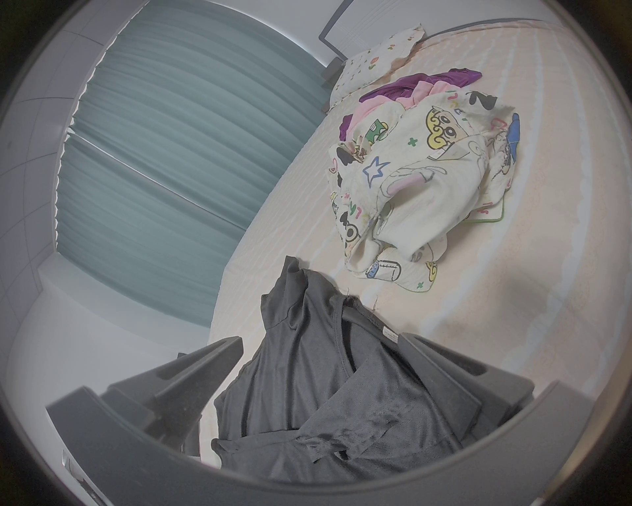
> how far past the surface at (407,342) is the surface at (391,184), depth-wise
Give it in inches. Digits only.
1.5
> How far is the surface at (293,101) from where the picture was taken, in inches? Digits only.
45.7
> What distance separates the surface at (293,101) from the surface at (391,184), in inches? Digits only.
65.0
